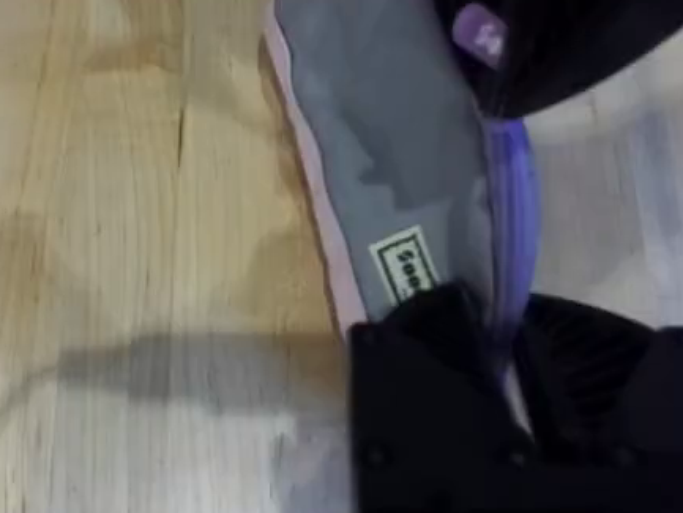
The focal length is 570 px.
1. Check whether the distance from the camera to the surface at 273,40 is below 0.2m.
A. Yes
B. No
B
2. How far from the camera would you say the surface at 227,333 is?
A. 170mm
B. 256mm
B
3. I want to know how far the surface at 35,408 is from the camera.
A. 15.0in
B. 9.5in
B
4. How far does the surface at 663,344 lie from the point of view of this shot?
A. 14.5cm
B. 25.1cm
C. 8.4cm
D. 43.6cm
A
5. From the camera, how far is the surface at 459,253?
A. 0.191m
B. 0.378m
A
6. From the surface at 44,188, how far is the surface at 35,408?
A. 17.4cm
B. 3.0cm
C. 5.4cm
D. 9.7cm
D
